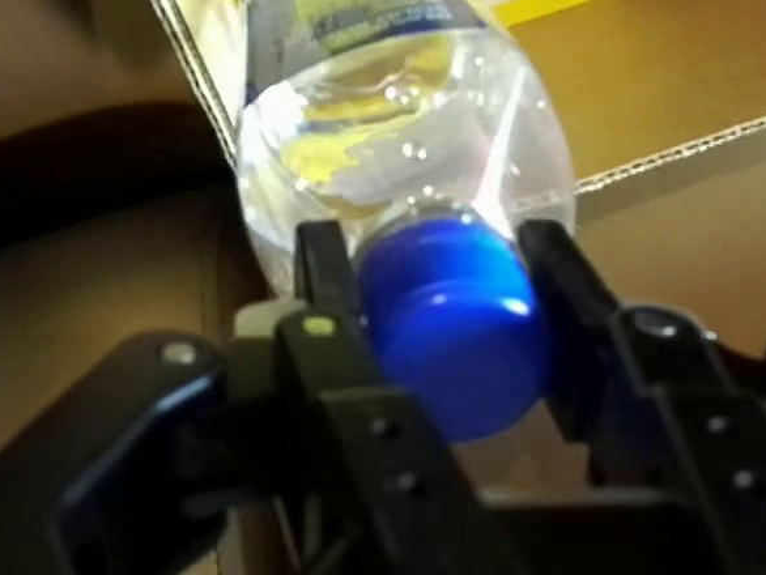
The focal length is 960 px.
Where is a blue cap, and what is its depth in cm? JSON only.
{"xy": [459, 331], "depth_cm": 14.7}
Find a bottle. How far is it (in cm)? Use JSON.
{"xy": [400, 141], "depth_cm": 18.5}
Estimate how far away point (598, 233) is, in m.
0.28
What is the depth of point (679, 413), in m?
0.10
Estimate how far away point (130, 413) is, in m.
0.11
